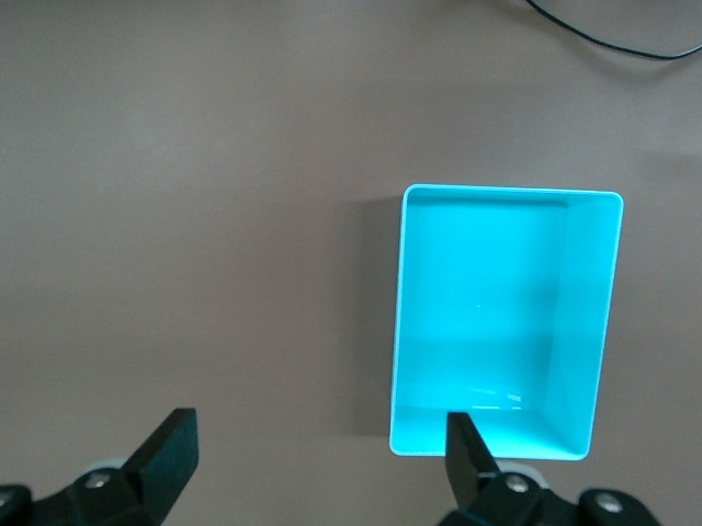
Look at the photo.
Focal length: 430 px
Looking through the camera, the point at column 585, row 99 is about 54 cm away.
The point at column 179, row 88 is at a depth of 54 cm.
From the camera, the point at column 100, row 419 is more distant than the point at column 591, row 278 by 10 cm.
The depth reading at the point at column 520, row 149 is 55 cm.
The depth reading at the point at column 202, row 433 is 61 cm.
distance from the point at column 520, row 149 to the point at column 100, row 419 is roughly 70 cm
